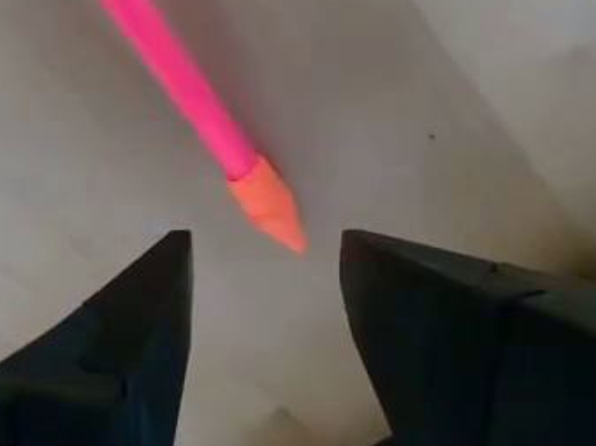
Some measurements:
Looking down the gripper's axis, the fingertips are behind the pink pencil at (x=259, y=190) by 1.8cm.
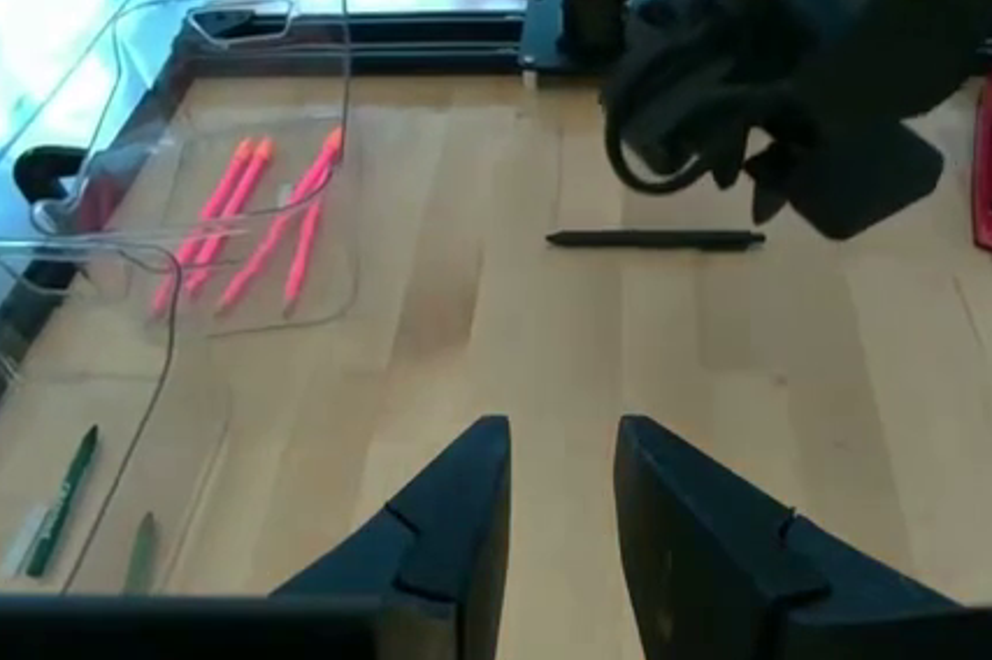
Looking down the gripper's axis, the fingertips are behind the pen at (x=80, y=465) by 27.7cm.
